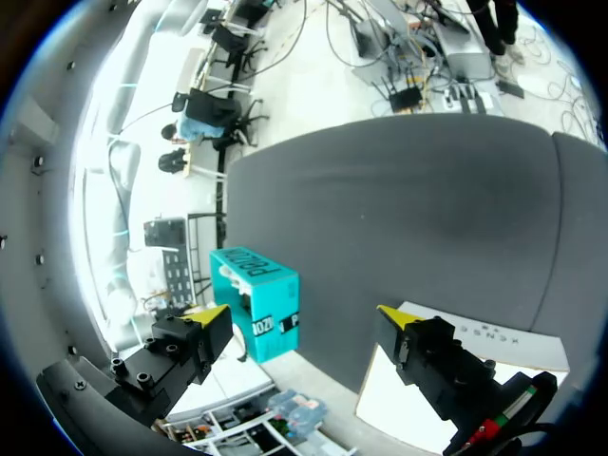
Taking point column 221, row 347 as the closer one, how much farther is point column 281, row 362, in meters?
2.13 m
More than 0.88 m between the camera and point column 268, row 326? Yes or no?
no
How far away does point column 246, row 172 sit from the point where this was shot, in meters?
0.79 m
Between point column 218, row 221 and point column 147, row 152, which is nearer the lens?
point column 147, row 152
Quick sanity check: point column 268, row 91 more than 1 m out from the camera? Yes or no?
yes
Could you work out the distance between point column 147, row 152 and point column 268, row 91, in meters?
2.00 m
